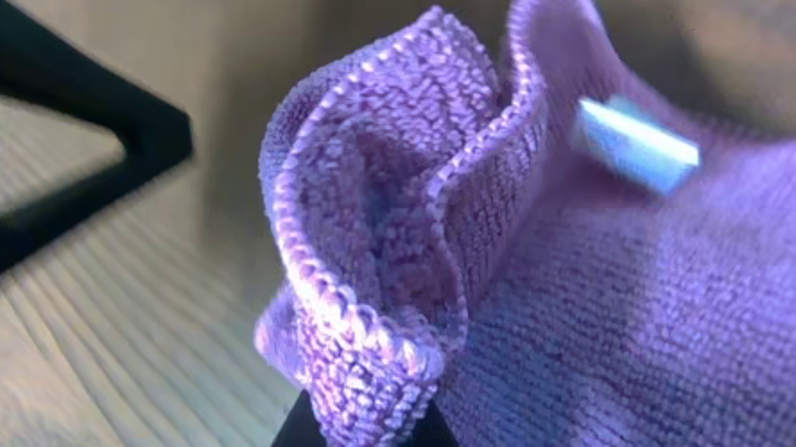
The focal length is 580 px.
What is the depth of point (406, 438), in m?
0.07
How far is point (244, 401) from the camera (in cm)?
17.4
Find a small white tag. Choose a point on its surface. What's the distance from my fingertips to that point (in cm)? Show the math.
Where the fingertips would meet: pixel (352, 398), depth ≈ 9.5 cm
Small white tag: pixel (637, 148), depth ≈ 12.8 cm
Forward = object depth - fingertip depth = 12.8 - 9.5 = 3.3 cm
Right of the fingertips ≈ 6.3 cm
Down from the fingertips ≈ -4.3 cm
Total distance = √(forward² + right² + down²) = √(3.3² + 6.3² + (-4.3)²) = 8.3 cm
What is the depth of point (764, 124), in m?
0.13
